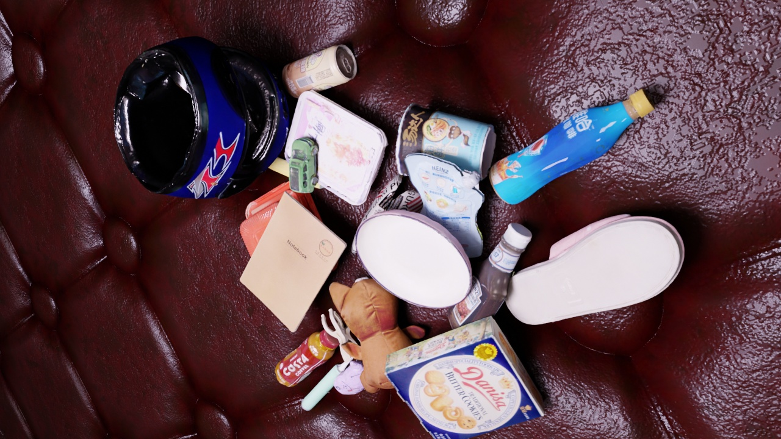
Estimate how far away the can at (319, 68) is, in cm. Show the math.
Edges: (284, 83), (355, 58)
True size ≈ 12.1 cm
Size in pixels = √((355 - 284)² + (83 - 58)²) = 75 px
Focal length ≈ 560 px
Distance from the camera = focal length · true size / size in pixels = 560 · 12.1 / 75 = 90.3 cm
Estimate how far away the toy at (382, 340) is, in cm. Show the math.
Edges: (366, 279), (393, 388)
True size ≈ 19.2 cm
Size in pixels = √((393 - 366)² + (388 - 279)²) = 112 px
Distance from the camera = focal length · true size / size in pixels = 560 · 19.2 / 112 = 96.0 cm
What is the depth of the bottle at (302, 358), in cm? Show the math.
Edges: (279, 382), (332, 336)
True size ≈ 13.6 cm
Size in pixels = √((332 - 279)² + (382 - 336)²) = 70 px
Distance from the camera = focal length · true size / size in pixels = 560 · 13.6 / 70 = 108.8 cm
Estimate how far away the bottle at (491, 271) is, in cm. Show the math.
Edges: (524, 226), (453, 328)
True size ≈ 18.4 cm
Size in pixels = √((524 - 453)² + (328 - 226)²) = 124 px
Distance from the camera = focal length · true size / size in pixels = 560 · 18.4 / 124 = 83.1 cm
